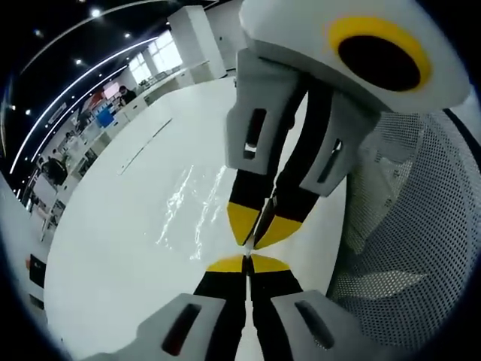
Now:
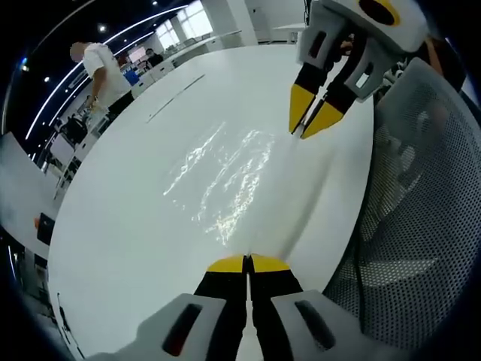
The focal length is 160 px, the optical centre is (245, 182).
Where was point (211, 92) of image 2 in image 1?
[179, 140]
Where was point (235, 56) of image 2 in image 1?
[202, 92]
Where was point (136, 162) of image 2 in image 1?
[114, 220]
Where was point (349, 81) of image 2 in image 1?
moved
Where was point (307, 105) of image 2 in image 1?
moved
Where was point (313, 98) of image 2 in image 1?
moved
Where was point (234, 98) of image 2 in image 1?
[202, 148]
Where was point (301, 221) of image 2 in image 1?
hidden
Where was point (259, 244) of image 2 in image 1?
hidden
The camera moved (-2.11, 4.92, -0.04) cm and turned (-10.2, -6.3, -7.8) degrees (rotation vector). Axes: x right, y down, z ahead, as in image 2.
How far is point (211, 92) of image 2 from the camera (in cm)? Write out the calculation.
Same point in image 1: (179, 140)
Lens distortion: too large to triangulate
Estimated depth ≈ 41.4 cm
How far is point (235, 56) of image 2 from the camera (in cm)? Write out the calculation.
Same point in image 1: (202, 92)
Lens distortion: too large to triangulate
Estimated depth ≈ 63.2 cm
